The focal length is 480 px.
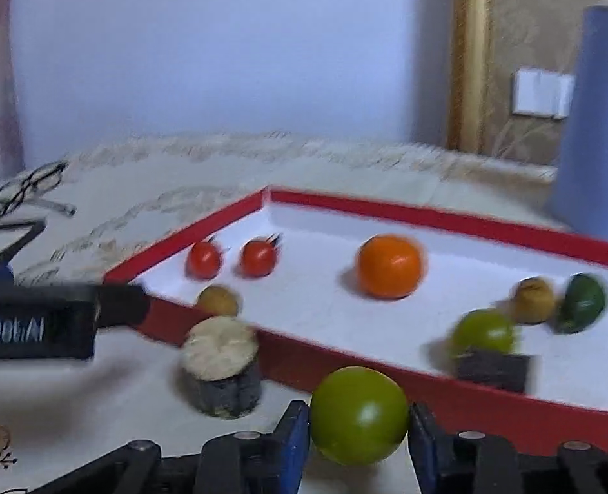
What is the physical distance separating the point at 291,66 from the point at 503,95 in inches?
18.54

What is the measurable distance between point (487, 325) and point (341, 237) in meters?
0.187

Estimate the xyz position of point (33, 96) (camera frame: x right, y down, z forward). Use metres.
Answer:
(-0.811, -0.463, 1.230)

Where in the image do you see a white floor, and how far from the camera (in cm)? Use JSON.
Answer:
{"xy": [576, 369], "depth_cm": 22.2}

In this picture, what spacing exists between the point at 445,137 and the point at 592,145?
2.100 ft

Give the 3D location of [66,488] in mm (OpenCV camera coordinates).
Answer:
(-43, 40, 69)

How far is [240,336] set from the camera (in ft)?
0.697

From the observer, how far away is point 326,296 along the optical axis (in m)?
0.304

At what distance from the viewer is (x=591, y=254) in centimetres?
30.1

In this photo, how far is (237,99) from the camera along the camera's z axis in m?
1.109

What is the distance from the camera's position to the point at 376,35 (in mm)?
983

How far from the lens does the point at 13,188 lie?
2.045ft

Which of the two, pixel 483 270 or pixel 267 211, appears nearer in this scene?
pixel 483 270

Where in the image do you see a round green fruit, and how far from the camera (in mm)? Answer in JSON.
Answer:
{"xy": [359, 414], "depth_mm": 127}

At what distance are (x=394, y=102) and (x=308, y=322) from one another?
85.5 centimetres

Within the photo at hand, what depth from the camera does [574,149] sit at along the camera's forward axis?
40.7 cm

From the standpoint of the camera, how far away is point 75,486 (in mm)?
70

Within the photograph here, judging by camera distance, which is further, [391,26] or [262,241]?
[391,26]

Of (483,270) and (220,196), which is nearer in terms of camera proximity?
(483,270)
